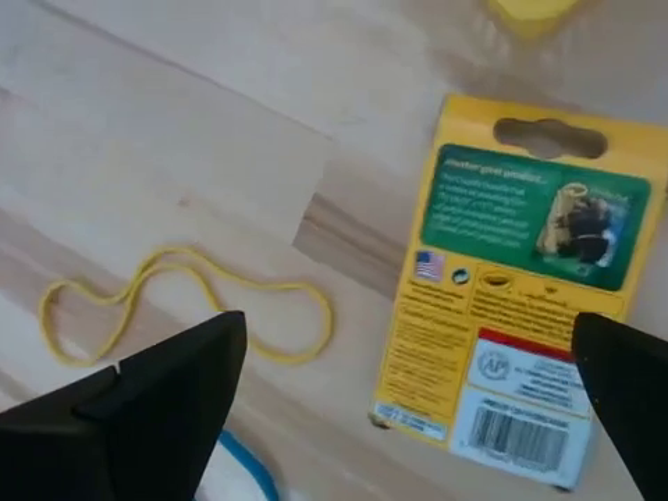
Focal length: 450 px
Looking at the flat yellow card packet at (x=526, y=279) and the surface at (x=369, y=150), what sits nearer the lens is the flat yellow card packet at (x=526, y=279).
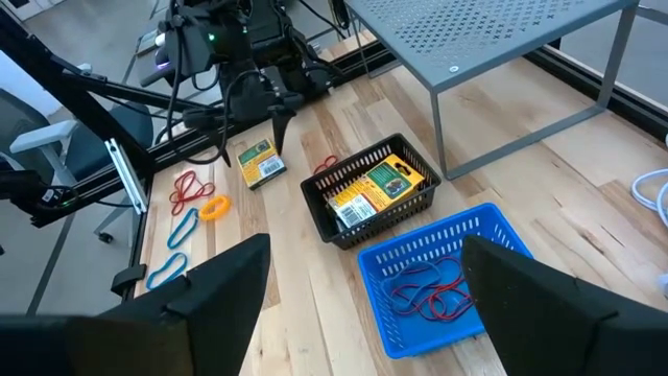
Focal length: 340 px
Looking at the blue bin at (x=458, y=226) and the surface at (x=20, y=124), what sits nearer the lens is the blue bin at (x=458, y=226).
